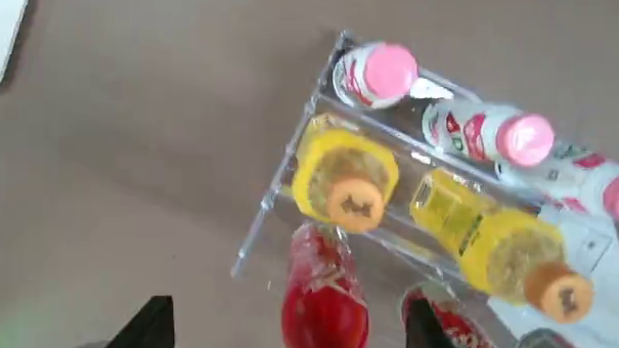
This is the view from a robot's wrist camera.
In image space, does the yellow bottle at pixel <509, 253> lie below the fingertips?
No.
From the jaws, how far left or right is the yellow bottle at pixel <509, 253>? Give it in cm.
Best guess: 13 cm to the right.
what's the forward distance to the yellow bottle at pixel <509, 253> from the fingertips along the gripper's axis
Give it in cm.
Close to 10 cm.
